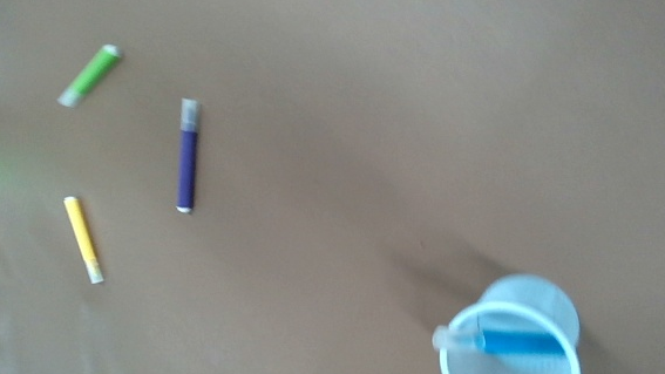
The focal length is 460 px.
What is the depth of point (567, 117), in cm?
34.0
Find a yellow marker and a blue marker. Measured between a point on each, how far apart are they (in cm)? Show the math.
Yellow marker: at (72, 202), depth ≈ 65.5 cm
Blue marker: at (189, 110), depth ≈ 51.9 cm
Offset across the image ≈ 23.6 cm
Depth offset = 65.5 - 51.9 = 13.6 cm
Straight-line distance = √(offset across the image² + depth offset²) = √(23.6² + 13.6²) = 27.2 cm
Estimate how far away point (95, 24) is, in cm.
58.2
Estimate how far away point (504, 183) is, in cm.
36.9
